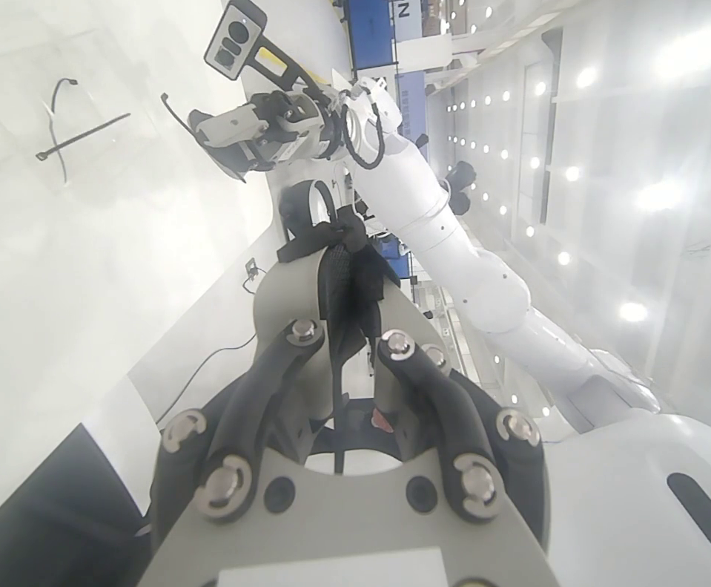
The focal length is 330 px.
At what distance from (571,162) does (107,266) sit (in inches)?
234.87

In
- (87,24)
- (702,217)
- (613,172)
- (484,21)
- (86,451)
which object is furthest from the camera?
(484,21)

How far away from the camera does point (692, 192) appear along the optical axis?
3.50 metres

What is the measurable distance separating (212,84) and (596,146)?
5.54 meters

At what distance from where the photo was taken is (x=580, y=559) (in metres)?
0.33

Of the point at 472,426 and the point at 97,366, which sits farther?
the point at 97,366

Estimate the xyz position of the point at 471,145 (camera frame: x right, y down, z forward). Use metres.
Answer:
(2.334, -2.986, 6.271)

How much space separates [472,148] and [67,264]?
7167 millimetres

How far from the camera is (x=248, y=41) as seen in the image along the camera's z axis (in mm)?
284

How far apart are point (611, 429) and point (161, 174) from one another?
0.62m

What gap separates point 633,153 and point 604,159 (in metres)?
0.36

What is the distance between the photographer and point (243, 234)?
0.57 meters

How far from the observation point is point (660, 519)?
329mm

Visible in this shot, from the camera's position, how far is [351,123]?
1.102ft

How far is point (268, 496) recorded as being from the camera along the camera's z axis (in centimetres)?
6.5

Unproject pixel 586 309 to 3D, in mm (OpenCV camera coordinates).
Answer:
(3507, 191, 5028)

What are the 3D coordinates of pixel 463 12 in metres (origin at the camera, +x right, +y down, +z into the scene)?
(1.857, -4.857, 5.153)

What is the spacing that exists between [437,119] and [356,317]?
280.44 inches

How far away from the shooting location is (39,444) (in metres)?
0.26

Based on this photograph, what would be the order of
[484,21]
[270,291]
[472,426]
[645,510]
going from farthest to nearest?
[484,21] → [645,510] → [270,291] → [472,426]

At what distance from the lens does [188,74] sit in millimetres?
422

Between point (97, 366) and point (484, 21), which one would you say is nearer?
point (97, 366)

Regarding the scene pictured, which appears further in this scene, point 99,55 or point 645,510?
point 645,510
